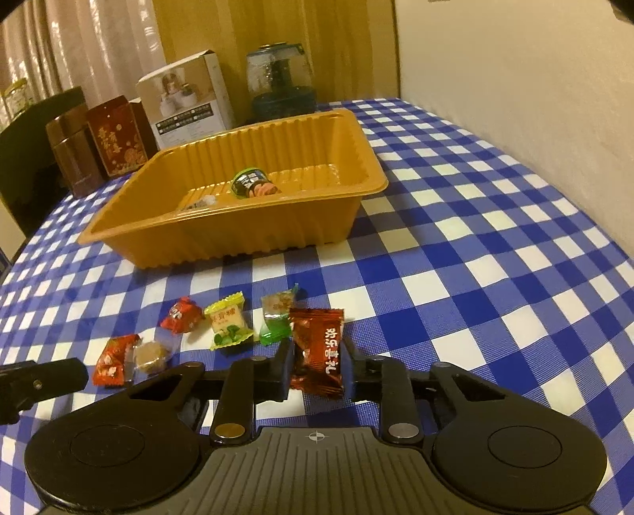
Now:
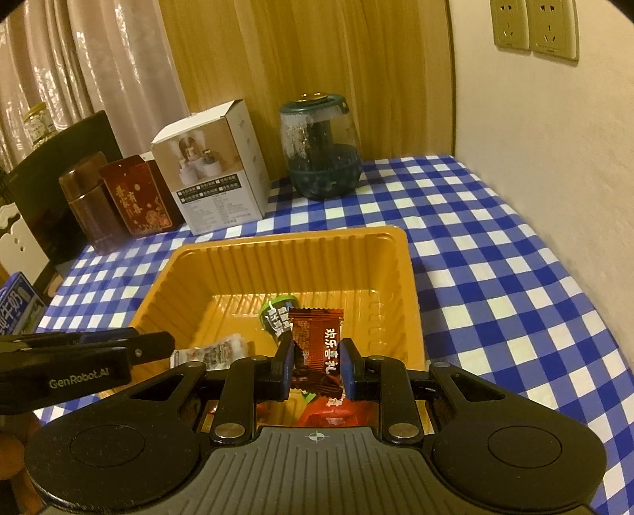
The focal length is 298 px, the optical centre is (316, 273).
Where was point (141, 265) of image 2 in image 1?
hidden
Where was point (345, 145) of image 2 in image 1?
[302, 79]
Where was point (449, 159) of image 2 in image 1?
[395, 100]
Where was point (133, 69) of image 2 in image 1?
[104, 54]
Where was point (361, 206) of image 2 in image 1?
hidden
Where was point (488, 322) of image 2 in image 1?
[434, 176]
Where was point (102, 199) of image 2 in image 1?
[84, 143]
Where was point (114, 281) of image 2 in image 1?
[92, 209]
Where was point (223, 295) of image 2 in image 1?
[197, 188]
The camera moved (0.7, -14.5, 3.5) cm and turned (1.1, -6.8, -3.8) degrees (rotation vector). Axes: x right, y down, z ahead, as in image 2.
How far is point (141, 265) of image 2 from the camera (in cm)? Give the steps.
In image 1: hidden, so can't triangulate
Estimated depth ≈ 44.7 cm
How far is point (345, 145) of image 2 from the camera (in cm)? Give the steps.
In image 1: (302, 79)
Lens distortion: too large to triangulate
Estimated depth ≈ 41.9 cm
